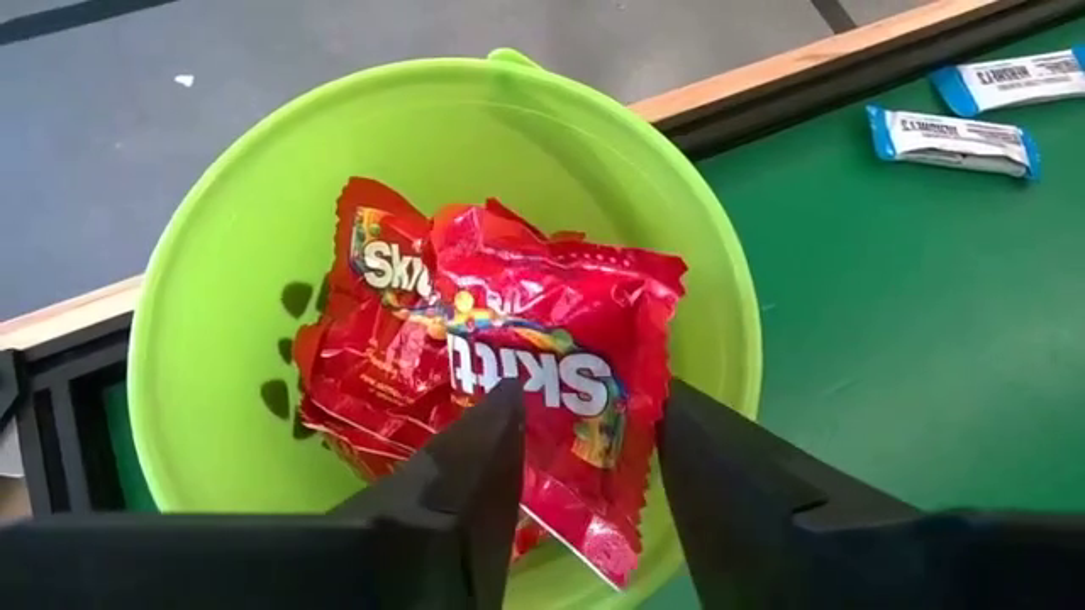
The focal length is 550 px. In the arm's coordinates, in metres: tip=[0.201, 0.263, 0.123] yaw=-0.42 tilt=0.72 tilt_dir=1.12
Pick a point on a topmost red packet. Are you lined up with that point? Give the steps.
Topmost red packet: at (560, 322)
Going straight down, the gripper lands at: (597, 405)
Error right in the picture ≈ -0.008 m
Error up in the picture ≈ 0.015 m
Picture right, in the arm's axes = (cos(yaw), sin(yaw)) = (cos(-0.42), sin(-0.42)) = (0.913, -0.408)
Picture up, in the arm's axes = (-sin(yaw), cos(yaw)) = (0.408, 0.913)
Move = error right × picture right + error up × picture up = -0.008 × (0.913, -0.408) + 0.015 × (0.408, 0.913) = (-0.001, 0.017) m
Goal = tip + move = (0.201, 0.263) + (-0.001, 0.017) = (0.200, 0.280) m
Distance to move = √((-0.001)² + 0.017²) = 0.017 m
Lined up (within 0.02 m)? 0.017 < 0.02, so yes
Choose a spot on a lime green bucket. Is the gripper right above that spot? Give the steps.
Lime green bucket: at (202, 255)
Going straight down, the gripper lands at: (597, 405)
Error right in the picture ≈ -0.098 m
Error up in the picture ≈ 0.042 m
Picture right, in the arm's axes = (cos(yaw), sin(yaw)) = (cos(-0.42), sin(-0.42)) = (0.913, -0.408)
Picture up, in the arm's axes = (-sin(yaw), cos(yaw)) = (0.408, 0.913)
Move = error right × picture right + error up × picture up = -0.098 × (0.913, -0.408) + 0.042 × (0.408, 0.913) = (-0.072, 0.078) m
Goal = tip + move = (0.201, 0.263) + (-0.072, 0.078) = (0.129, 0.341) m
Distance to move = √((-0.072)² + 0.078²) = 0.106 m
Lined up (within 0.02 m)? 0.106 ≥ 0.02, so no
